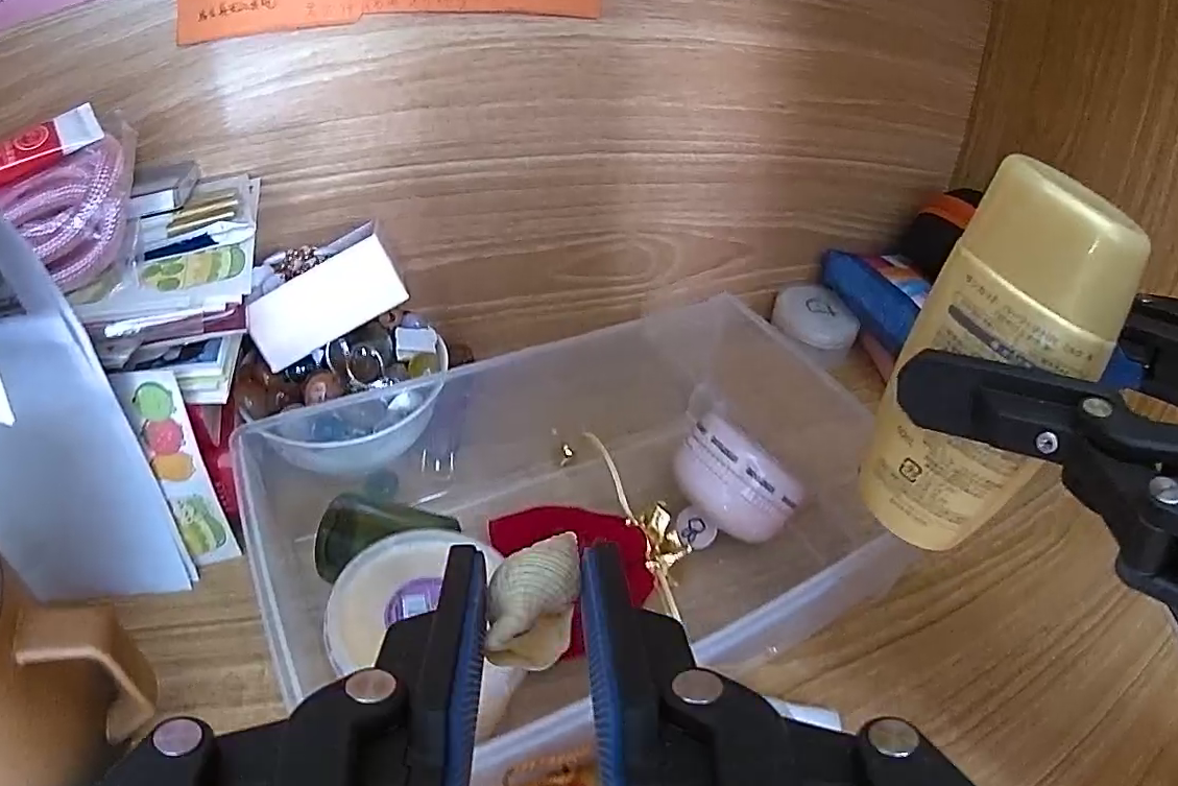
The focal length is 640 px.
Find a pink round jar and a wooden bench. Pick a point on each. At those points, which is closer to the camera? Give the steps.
Pink round jar: at (738, 475), depth: about 25.7 cm
Wooden bench: at (957, 720), depth: about 21.9 cm
Compare the depths: 21.9 < 25.7
Closer to the camera: wooden bench
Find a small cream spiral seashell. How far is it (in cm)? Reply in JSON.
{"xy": [534, 600], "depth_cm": 12.2}
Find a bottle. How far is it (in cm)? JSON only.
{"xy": [1031, 267], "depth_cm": 10.0}
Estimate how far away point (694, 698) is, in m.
0.075
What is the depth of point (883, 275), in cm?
38.6
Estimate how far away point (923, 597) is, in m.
0.273
